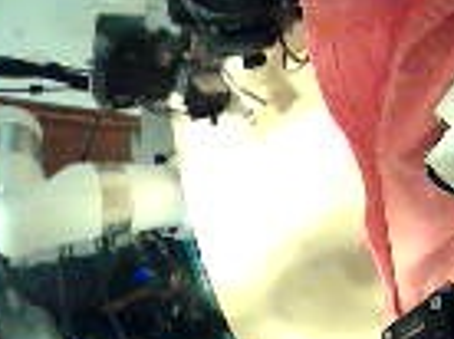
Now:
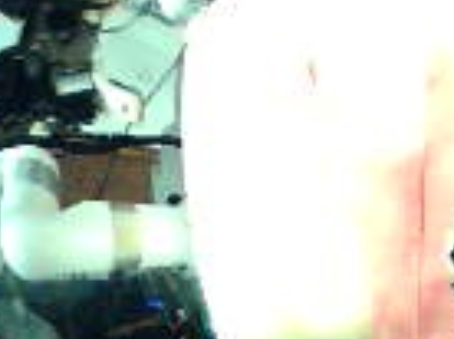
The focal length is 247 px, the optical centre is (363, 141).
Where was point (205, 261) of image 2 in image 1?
[197, 209]
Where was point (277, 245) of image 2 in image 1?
[277, 187]
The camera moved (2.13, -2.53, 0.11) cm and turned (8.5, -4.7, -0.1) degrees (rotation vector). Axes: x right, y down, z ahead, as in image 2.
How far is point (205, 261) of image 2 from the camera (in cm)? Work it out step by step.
Same point in image 1: (197, 209)
Lens distortion: too large to triangulate
Depth ≈ 28.4 cm
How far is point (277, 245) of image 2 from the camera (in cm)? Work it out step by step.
Same point in image 1: (277, 187)
Lens distortion: too large to triangulate
Depth ≈ 24.3 cm
